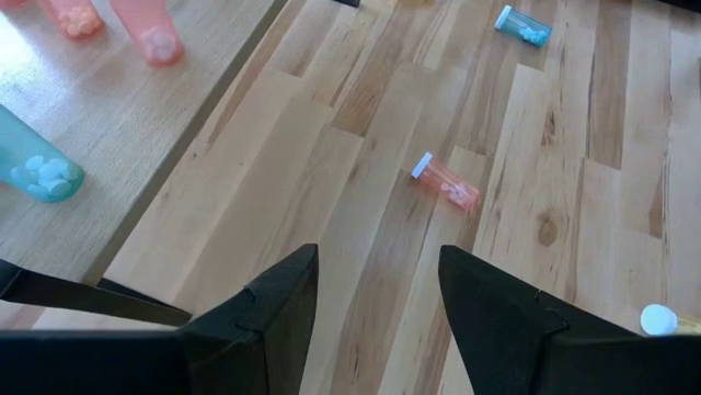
Mirror this picture across its vertical midline: is the white cap at pixel column 658, row 317 now right or left of centre? Format: JSON
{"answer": "left"}
Split the photo with one vertical cut so the pink bottle at pixel column 434, row 175 and the blue bottle at pixel column 37, row 169 land in different parts: is the blue bottle at pixel column 37, row 169 in the left or right part? Format: JSON
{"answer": "left"}
Would pulling the blue bottle at pixel column 37, row 169 toward the white cap at pixel column 658, row 317 mean dragging it to the left in the image? Format: JSON
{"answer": "no"}
Gripper's leading side when heading for the pink bottle at pixel column 434, row 175, camera view: left or right? Format: JSON
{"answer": "right"}
Suppose a leash fixed at the camera lets a toy go as far as the pink bottle at pixel column 434, row 175 at most. Could the toy get to the blue bottle at pixel column 37, row 169? Format: JSON
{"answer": "yes"}
